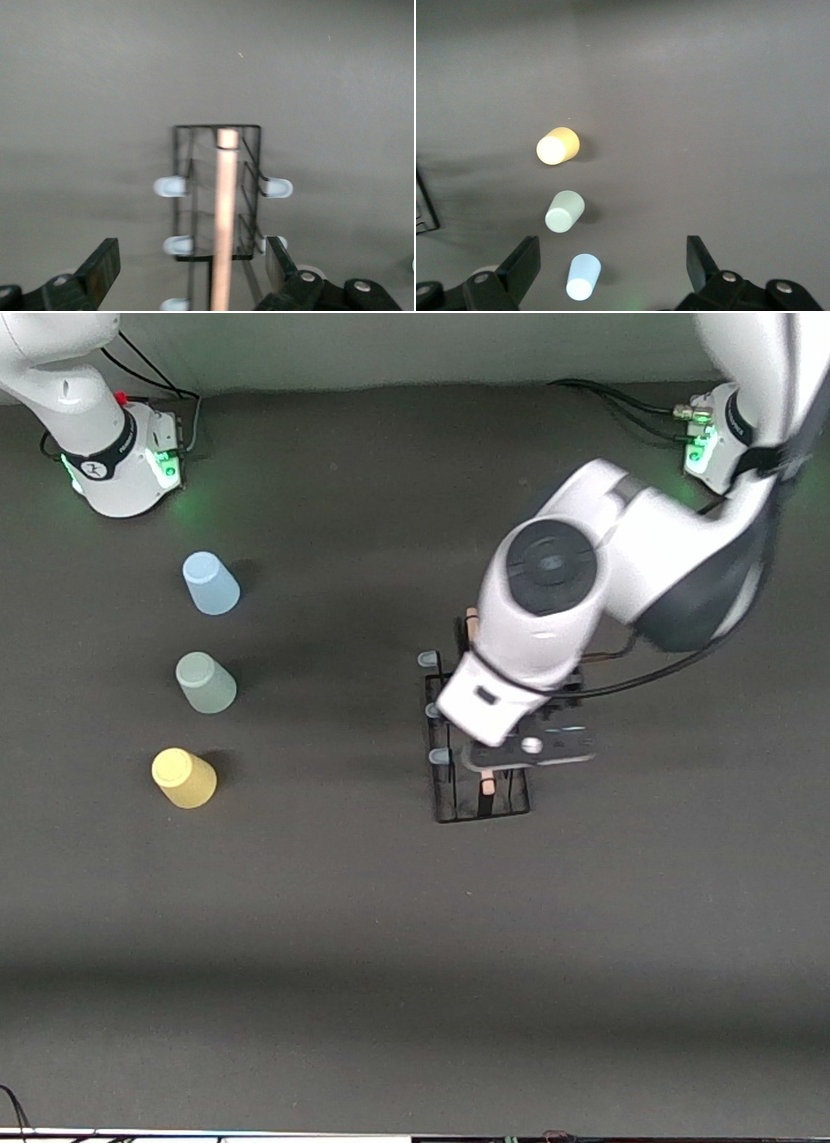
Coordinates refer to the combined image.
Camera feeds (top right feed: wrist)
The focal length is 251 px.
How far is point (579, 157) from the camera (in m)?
0.58
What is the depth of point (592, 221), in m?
0.61
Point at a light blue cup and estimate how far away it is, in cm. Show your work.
Position in the image: (583, 277)
Endpoints: (569, 274), (597, 281)
Size in the image = √((597 − 569)² + (281 − 274)²) = 29 px
Physical size ≈ 6.9 cm
Depth = focal length × physical size / size in the image = 251 × 6.9 / 29 = 59.7 cm
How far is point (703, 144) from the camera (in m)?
0.57
